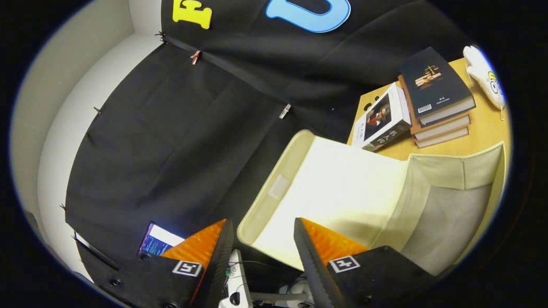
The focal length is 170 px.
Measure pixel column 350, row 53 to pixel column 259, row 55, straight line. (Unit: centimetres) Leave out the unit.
43.9
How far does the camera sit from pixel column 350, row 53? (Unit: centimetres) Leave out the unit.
52.6
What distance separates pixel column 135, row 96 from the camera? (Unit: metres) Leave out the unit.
0.710
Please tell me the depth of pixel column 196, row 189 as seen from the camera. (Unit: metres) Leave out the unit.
0.784
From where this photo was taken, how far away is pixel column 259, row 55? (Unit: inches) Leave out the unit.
28.5
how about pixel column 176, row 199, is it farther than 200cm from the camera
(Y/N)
N
